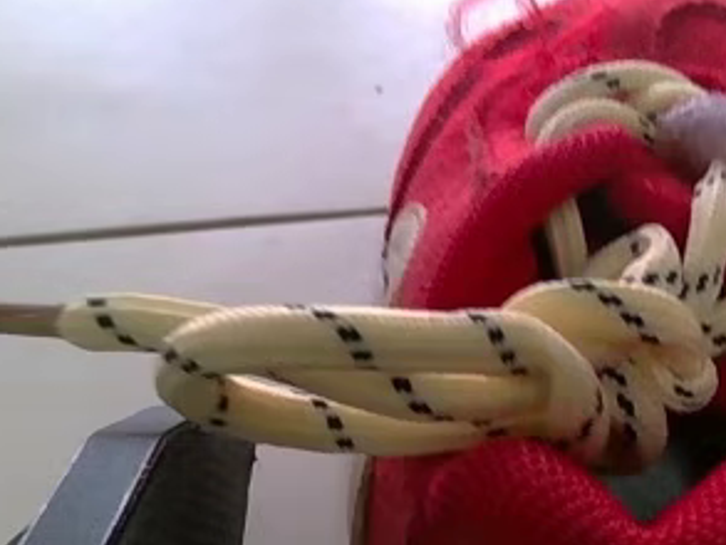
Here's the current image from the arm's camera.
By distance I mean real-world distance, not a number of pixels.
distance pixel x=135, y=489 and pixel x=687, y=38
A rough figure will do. They're about 3 in apart.
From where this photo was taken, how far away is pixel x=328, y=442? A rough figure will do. Roughly 3 in from the viewpoint.
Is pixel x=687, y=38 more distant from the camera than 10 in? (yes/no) No.
